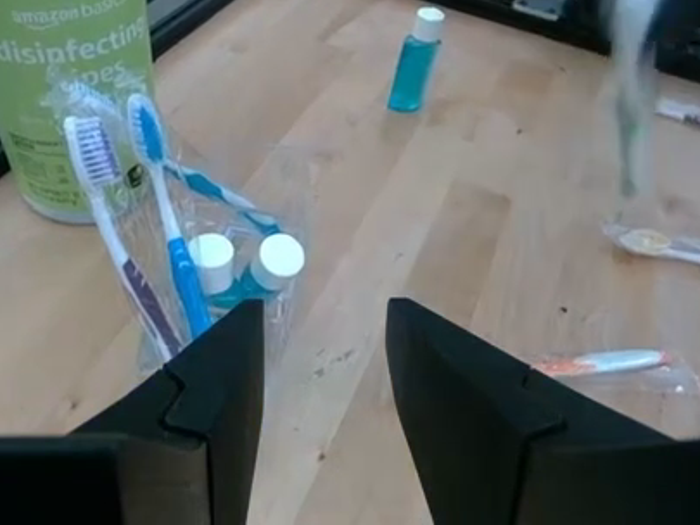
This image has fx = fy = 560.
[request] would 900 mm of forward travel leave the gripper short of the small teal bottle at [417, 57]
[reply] No
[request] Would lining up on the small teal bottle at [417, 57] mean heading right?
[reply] Yes
